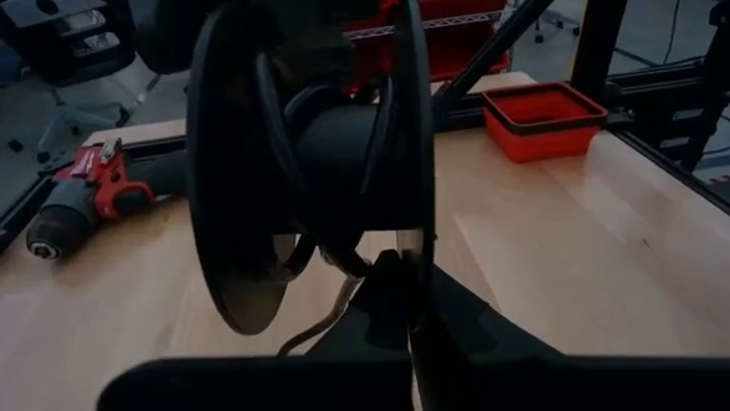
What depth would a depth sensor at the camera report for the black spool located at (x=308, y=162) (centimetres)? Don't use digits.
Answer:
ten centimetres
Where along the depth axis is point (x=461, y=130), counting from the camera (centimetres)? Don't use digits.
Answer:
fifty-five centimetres
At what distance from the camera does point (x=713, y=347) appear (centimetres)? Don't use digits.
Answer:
twenty-seven centimetres
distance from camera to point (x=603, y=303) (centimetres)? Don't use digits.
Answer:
thirty centimetres
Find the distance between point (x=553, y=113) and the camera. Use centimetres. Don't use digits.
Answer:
fifty-two centimetres
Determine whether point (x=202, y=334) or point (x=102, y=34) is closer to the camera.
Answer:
point (x=102, y=34)
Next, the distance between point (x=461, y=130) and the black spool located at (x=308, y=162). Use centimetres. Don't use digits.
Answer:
forty-eight centimetres
